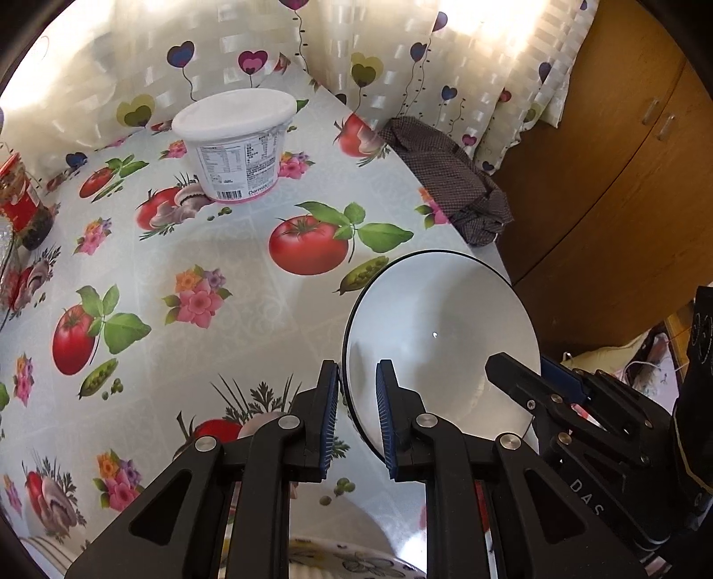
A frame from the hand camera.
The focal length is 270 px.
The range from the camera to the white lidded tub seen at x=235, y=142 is 177 millimeters.
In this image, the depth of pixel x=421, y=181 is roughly 519 millimeters.
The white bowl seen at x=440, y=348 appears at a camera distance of 161 millimeters.
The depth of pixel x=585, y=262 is 595 millimeters.
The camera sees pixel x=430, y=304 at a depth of 154 millimeters.
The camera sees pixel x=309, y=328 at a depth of 195 millimeters.
